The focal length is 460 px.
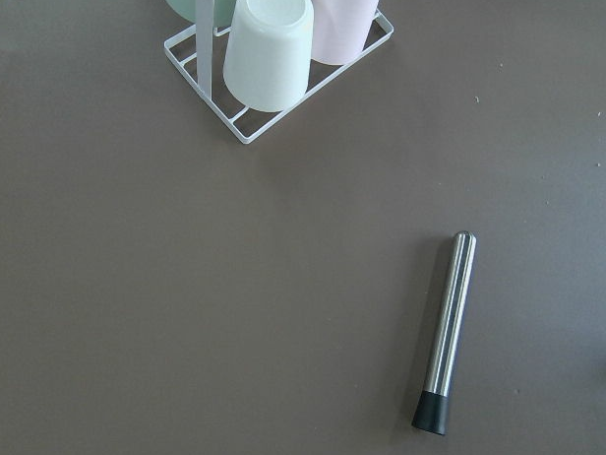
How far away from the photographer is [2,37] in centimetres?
45.6

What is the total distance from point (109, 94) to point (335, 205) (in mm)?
256

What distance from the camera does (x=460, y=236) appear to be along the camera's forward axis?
490 millimetres

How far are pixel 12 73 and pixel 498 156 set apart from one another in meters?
0.53

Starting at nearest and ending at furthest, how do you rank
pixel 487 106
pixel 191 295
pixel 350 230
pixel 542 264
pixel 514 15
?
pixel 191 295 < pixel 350 230 < pixel 542 264 < pixel 487 106 < pixel 514 15

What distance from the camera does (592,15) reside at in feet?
2.05

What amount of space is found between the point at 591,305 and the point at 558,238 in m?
0.09

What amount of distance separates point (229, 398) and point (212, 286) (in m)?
0.10

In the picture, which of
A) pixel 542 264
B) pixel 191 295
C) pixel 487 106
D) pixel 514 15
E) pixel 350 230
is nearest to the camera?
pixel 191 295

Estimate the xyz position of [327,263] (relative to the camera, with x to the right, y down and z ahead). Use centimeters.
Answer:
(2.5, 3.7, 47.0)

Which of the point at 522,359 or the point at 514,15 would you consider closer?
the point at 522,359

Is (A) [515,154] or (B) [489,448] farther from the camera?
(A) [515,154]

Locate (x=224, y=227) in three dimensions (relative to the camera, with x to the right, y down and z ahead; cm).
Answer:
(-7.8, 0.0, 45.7)

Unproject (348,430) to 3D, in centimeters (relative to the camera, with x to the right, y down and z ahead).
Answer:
(4.4, 19.5, 43.6)

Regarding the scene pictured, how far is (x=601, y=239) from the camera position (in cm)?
54.5

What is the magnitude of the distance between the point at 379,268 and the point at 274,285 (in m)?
0.11

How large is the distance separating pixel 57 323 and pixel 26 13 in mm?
314

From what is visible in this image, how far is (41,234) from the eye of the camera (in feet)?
1.38

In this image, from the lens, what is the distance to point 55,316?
408mm

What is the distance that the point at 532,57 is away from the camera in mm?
586

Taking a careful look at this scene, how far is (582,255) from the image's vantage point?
21.05 inches

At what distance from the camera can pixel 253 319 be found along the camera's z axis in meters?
0.44

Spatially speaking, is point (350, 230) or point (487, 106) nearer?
point (350, 230)
